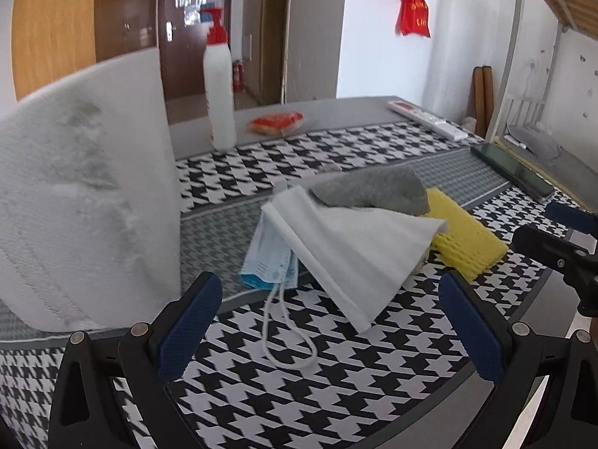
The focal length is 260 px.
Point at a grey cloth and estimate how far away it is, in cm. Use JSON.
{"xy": [370, 190], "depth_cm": 20.9}
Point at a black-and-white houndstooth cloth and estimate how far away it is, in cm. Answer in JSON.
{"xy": [370, 378], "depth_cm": 13.3}
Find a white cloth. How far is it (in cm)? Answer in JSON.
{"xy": [362, 250], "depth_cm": 16.5}
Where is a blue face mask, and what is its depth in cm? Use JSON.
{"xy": [268, 263], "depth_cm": 18.3}
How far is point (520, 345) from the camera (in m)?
0.05
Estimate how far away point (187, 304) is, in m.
0.08
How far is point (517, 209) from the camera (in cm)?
28.7
